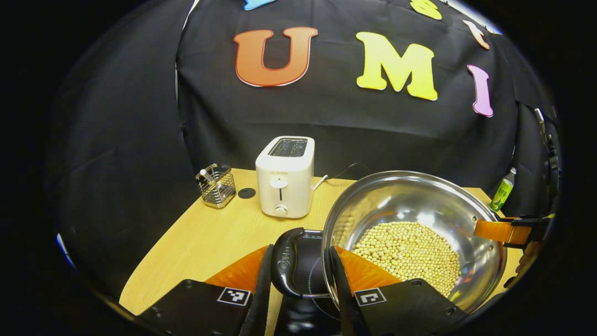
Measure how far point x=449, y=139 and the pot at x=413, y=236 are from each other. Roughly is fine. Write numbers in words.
Sixty-two centimetres
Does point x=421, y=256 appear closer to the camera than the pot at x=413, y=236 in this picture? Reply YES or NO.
YES
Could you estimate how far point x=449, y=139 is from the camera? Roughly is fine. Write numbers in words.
Fifty-two centimetres
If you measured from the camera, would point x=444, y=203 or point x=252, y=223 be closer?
Point x=444, y=203
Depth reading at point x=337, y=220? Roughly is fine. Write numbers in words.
Seventeen centimetres
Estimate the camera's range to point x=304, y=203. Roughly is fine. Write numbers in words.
Thirty-nine centimetres
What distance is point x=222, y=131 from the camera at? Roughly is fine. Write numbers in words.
Sixty-three centimetres
